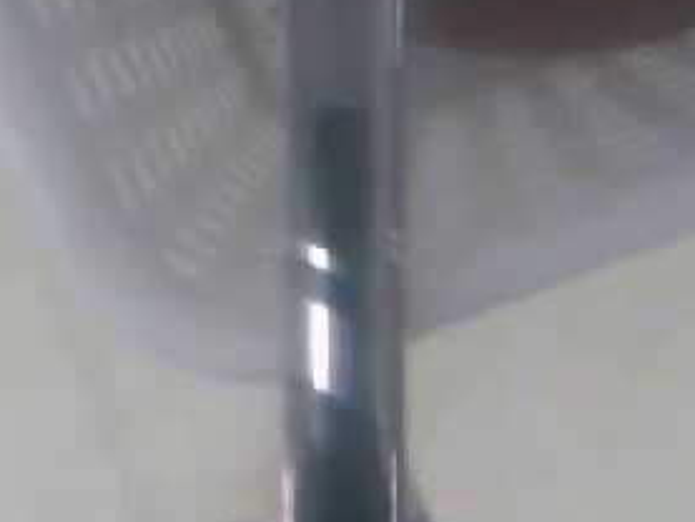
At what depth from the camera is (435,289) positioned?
0.208 meters

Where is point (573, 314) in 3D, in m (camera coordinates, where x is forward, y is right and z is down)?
(0.211, 0.039, 0.009)

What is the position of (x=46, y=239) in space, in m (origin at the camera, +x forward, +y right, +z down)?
(0.214, -0.052, -0.004)

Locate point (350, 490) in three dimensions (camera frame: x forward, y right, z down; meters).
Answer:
(0.113, 0.000, 0.021)

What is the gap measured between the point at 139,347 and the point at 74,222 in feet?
0.081

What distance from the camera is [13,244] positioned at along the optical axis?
215mm

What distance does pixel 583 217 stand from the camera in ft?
0.672

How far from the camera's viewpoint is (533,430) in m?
0.214

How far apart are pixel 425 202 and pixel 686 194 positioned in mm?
43

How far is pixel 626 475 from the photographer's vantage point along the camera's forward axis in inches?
8.44

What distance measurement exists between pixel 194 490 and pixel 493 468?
0.175ft

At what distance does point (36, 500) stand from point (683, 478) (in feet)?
0.378

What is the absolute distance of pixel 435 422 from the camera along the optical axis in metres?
0.214

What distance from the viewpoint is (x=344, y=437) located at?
11.3 cm

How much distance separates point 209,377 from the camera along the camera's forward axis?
0.710 feet

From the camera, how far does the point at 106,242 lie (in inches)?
8.28
